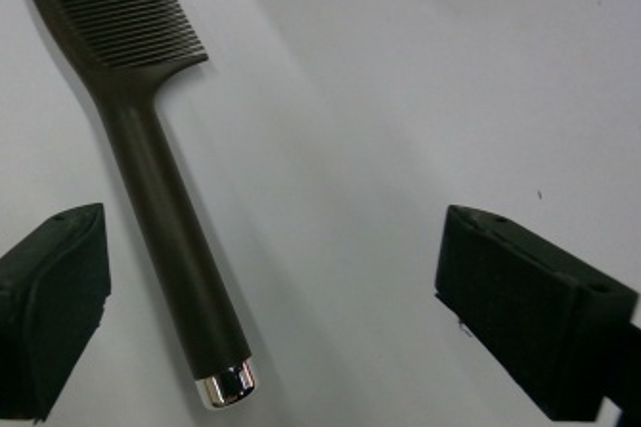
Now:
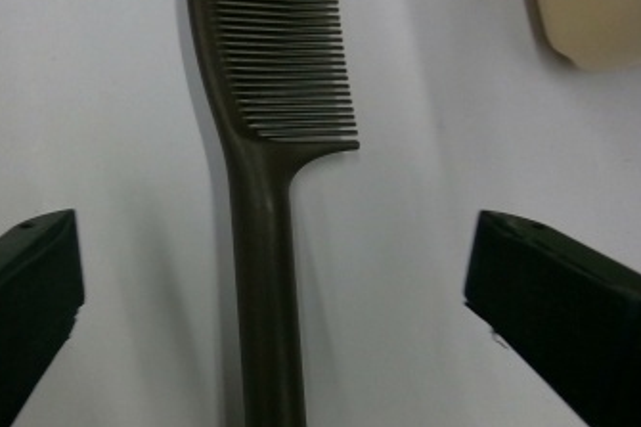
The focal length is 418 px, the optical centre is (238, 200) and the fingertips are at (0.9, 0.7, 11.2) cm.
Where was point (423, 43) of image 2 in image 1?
out of view
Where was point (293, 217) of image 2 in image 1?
[167, 133]
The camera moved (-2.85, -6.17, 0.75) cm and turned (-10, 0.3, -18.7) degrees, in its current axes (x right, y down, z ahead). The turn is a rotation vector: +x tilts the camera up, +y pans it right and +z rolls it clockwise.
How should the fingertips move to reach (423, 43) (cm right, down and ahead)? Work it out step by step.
In image 1: out of view, so can't triangulate
Estimated depth ≈ 14.9 cm
Right of the camera = (x - centre x) · depth / focal length = (423 - 238) · 14.9 / 418 = 6.6 cm
Down from the camera = (y - centre y) · depth / focal length = (43 - 200) · 14.9 / 418 = -5.6 cm
From the fingertips = (right, down, depth) - fingertips = (6.6, -5.6, 14.9) - (0.9, 0.7, 11.2) = (5.7, -6.3, 3.7) cm
Between the fingers? no
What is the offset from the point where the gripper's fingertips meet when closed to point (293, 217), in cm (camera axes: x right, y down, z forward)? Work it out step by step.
In image 1: (167, 133)
Lens distortion: small
Without the rotation = (167, 133) rotated by (10, -0.3, 18.7) degrees = (200, 35)
Parallax in y = 35 - 217 = -182 px
Pixels from centre = 35 - 200 = -165 px
Depth = (focal length · move down - pixels from centre · move ahead) / parallax = (418 · (-6.17) - (-165) · 0.75) / (-182) = (-2579.06 - (-123.75)) / (-182) = -2455.31 / (-182) = 13.5 cm
Right of the camera = (x - centre x) · depth / focal length = (293 - 238) · 13.5 / 418 = 1.8 cm
Down from the camera = (y - centre y) · depth / focal length = (217 - 200) · 13.5 / 418 = 0.5 cm
From the fingertips = (right, down, depth) - fingertips = (1.8, 0.5, 13.5) - (0.9, 0.7, 11.2) = (0.9, -0.2, 2.3) cm
Between the fingers? no
